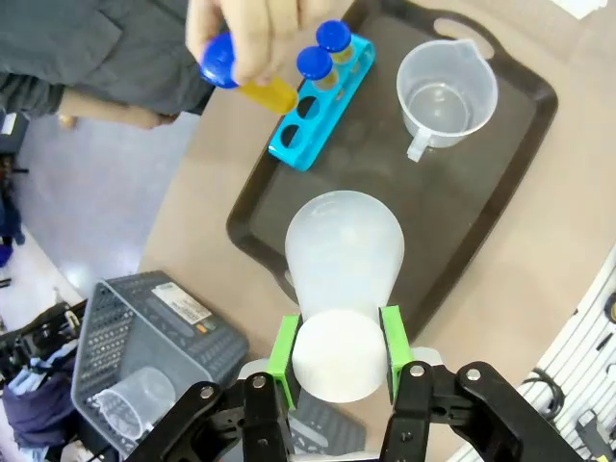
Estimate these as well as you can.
Does point (508, 387) or point (513, 199) sit farther from the camera?
Answer:
point (513, 199)
Which is farther out, point (49, 417) or point (417, 86)?
Answer:
point (49, 417)
From where the camera sits, does point (358, 15) lie nearer than point (285, 448)? Return a boolean.
Answer:
false
How far into the scene is point (221, 192), counting from the camera?
Answer:
48.5 centimeters
